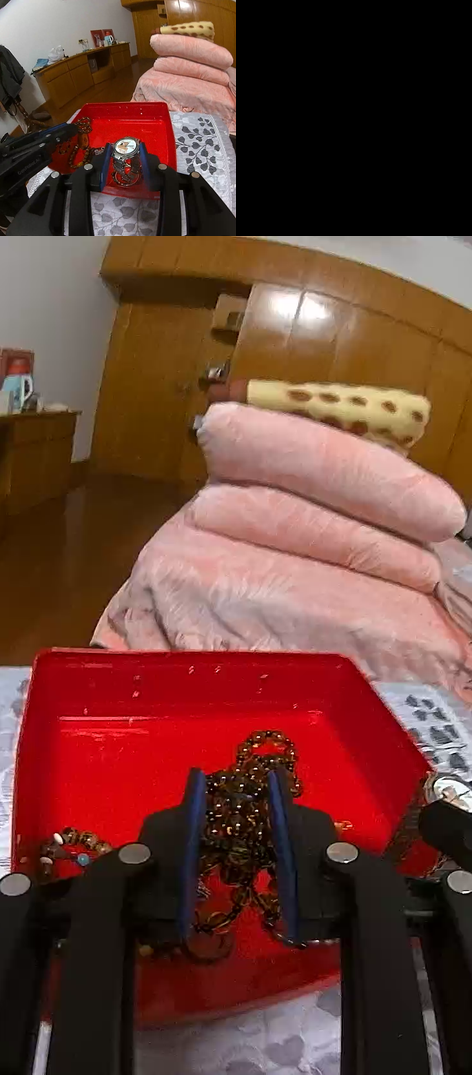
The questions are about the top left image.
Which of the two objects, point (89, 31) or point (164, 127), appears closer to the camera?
point (164, 127)

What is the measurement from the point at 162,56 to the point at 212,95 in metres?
0.49

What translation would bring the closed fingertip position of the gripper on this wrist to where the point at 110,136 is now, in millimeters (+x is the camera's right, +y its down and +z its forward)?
(-31, 13, 184)

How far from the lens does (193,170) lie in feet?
0.59

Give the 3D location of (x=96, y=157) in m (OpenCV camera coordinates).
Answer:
(-0.020, 0.035, 0.096)

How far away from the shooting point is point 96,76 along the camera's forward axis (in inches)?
71.15

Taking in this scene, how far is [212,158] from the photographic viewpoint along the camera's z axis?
18.2cm

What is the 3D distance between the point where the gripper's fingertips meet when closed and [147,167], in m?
0.05

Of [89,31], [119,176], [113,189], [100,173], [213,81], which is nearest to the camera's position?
[100,173]

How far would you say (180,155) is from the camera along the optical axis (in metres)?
0.22

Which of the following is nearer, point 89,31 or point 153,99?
point 153,99

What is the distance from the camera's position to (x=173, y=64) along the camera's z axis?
2.186ft

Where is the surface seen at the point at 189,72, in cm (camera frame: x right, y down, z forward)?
(50.1, -32.7, 62.4)

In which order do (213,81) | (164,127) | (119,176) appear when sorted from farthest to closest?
(213,81) → (164,127) → (119,176)

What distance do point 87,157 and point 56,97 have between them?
4.597 feet

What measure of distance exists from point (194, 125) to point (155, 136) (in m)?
0.13

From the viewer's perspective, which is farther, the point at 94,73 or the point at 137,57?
the point at 137,57

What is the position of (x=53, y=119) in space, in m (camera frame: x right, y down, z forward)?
(-0.898, 0.019, 1.360)

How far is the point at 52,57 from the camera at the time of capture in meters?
1.19

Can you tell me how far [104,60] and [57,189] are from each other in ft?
7.75

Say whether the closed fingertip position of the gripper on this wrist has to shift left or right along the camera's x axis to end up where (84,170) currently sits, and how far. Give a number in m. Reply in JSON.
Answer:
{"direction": "left", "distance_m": 0.035}

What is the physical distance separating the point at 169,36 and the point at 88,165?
0.88 meters

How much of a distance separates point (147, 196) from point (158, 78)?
2.361 ft

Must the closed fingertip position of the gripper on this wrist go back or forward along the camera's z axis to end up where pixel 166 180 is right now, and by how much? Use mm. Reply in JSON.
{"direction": "back", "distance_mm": 68}

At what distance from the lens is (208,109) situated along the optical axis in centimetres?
50.1

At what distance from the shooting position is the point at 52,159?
0.669ft

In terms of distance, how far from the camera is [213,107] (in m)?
0.47
